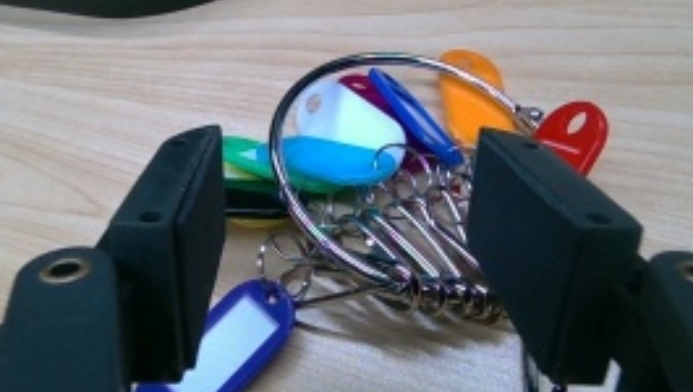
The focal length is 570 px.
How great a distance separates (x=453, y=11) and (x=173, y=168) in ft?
0.56

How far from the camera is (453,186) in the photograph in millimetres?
161

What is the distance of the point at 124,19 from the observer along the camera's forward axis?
0.810 feet

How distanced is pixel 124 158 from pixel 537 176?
14.9 cm

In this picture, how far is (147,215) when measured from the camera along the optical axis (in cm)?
7.4

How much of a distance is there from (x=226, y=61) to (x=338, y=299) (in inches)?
4.76

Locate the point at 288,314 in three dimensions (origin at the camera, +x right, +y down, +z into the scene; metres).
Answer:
(-0.014, 0.029, 0.141)

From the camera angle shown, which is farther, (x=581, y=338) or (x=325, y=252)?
(x=325, y=252)

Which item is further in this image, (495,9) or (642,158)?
(495,9)

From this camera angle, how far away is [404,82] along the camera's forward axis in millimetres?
202

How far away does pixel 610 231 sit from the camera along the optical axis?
0.241 ft

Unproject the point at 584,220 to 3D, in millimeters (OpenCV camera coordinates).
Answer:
(30, 3, 75)

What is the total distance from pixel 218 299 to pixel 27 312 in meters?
0.10

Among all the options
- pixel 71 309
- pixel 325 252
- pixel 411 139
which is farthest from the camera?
pixel 411 139

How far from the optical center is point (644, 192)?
165 mm

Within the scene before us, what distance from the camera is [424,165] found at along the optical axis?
0.535 ft

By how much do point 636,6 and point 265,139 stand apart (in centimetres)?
14.8

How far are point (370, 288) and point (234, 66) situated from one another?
0.12 m

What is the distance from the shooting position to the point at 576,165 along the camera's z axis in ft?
0.45

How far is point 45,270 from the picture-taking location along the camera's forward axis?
0.07 m

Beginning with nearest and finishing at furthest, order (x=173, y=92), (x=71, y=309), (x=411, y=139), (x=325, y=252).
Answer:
(x=71, y=309) < (x=325, y=252) < (x=411, y=139) < (x=173, y=92)

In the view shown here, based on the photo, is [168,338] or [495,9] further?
[495,9]

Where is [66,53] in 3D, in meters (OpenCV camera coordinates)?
(-0.122, -0.062, 0.235)
